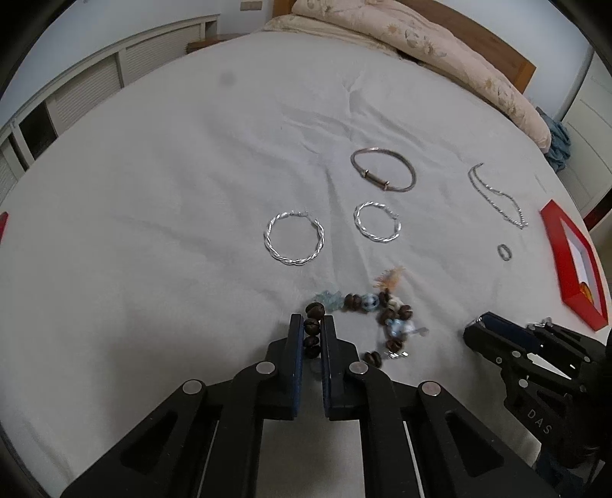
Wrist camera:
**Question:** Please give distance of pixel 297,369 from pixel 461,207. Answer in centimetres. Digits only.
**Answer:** 24.0

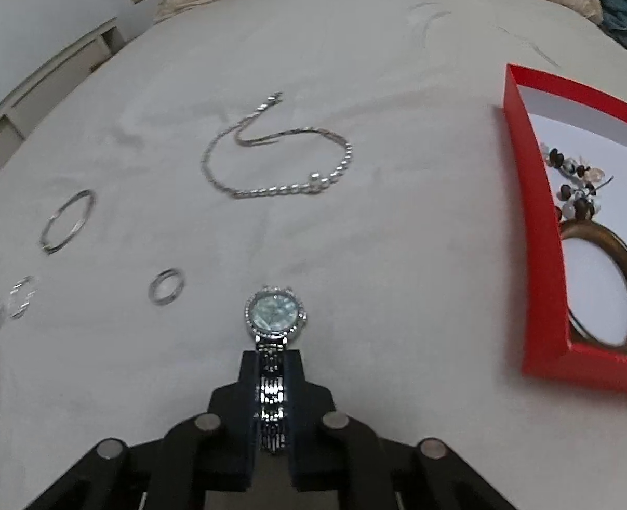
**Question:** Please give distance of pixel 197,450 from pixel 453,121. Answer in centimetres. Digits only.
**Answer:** 22.7

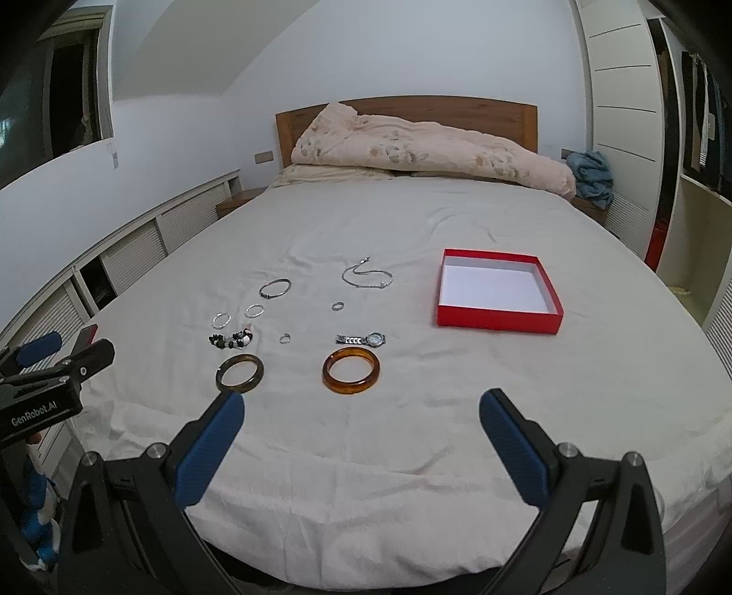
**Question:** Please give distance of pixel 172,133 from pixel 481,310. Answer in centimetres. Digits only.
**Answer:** 192.9

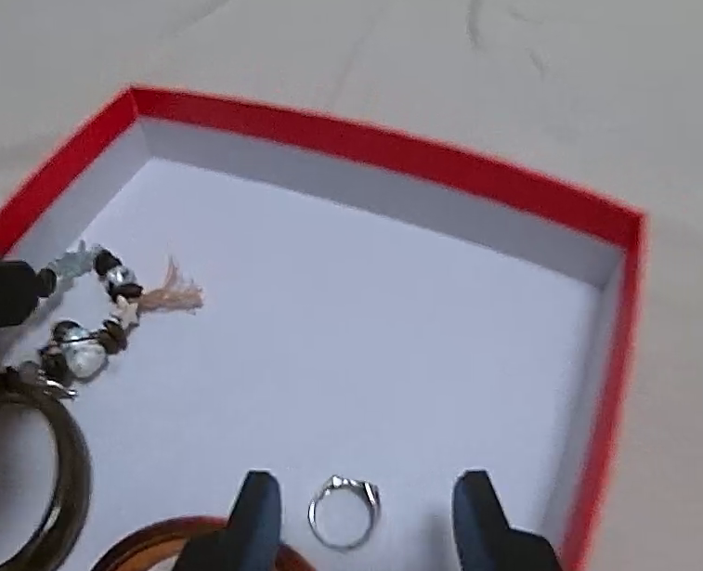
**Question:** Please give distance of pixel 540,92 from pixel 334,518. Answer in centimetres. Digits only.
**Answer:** 23.5

